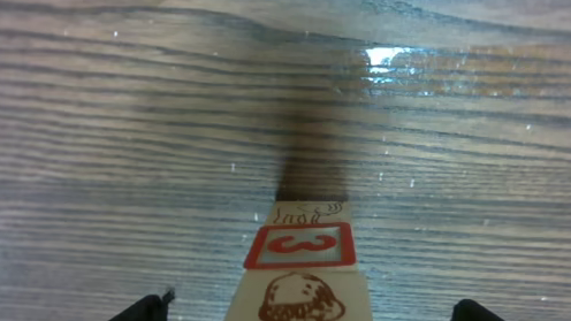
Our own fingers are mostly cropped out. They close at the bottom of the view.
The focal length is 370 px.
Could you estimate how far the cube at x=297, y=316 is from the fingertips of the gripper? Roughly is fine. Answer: 2 cm.
